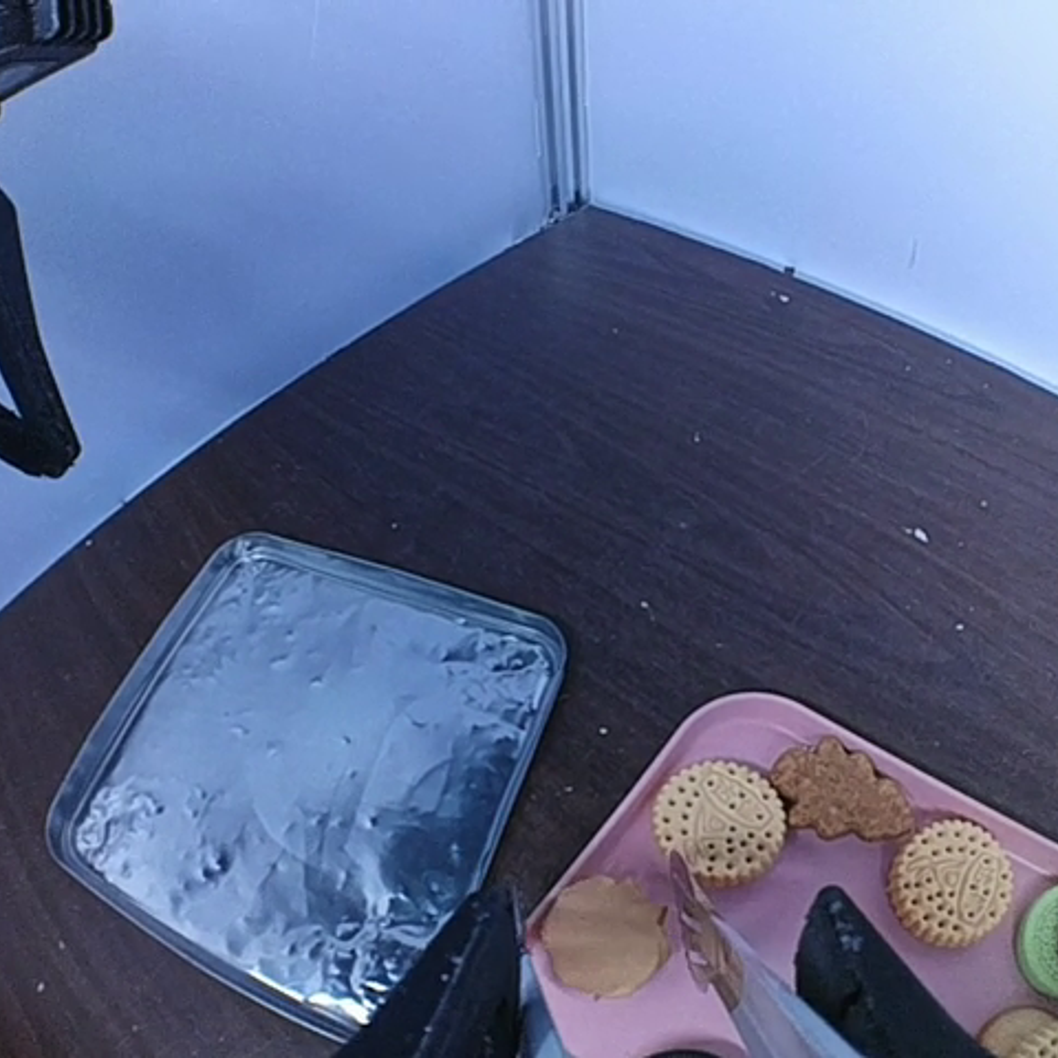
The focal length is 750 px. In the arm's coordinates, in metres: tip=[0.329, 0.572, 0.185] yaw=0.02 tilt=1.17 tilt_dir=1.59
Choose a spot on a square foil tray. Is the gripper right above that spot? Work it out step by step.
Square foil tray: pixel (287, 794)
Spot straight below the gripper: (654, 1023)
Error right in the image: about -0.143 m
Error up in the image: about 0.078 m
Image right, in the arm's axes = (cos(yaw), sin(yaw)) = (cos(0.02), sin(0.02)) = (1.000, 0.020)
Image up, in the arm's axes = (-sin(yaw), cos(yaw)) = (-0.020, 1.000)
Move = error right * image right + error up * image up = -0.143 * (1.000, 0.020) + 0.078 * (-0.020, 1.000) = (-0.145, 0.075) m
Target = tip + move = (0.329, 0.572) + (-0.145, 0.075) = (0.184, 0.647) m
Distance to move = sqrt((-0.145)^2 + 0.075^2) = 0.163 m
Lined up (within 0.02 m)? 0.163 >= 0.02, so no
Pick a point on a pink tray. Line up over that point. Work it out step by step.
Pink tray: pixel (748, 728)
Spot straight below the gripper: (654, 1023)
Error right in the image: about 0.038 m
Error up in the image: about 0.112 m
Image right, in the arm's axes = (cos(yaw), sin(yaw)) = (cos(0.02), sin(0.02)) = (1.000, 0.020)
Image up, in the arm's axes = (-sin(yaw), cos(yaw)) = (-0.020, 1.000)
Move = error right * image right + error up * image up = 0.038 * (1.000, 0.020) + 0.112 * (-0.020, 1.000) = (0.036, 0.113) m
Target = tip + move = (0.329, 0.572) + (0.036, 0.113) = (0.365, 0.685) m
Distance to move = sqrt(0.036^2 + 0.113^2) = 0.119 m
Already lined up (within 0.02 m)? 0.119 >= 0.02, so no
